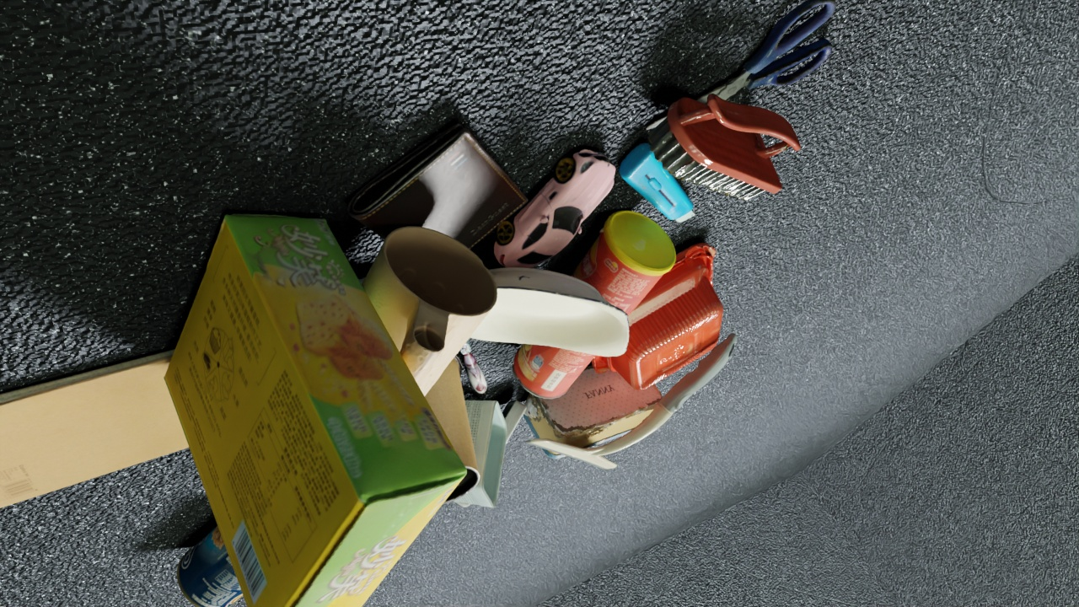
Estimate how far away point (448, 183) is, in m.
0.539
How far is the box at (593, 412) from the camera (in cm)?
97.3
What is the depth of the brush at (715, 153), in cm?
60.4
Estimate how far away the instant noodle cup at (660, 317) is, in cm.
87.4
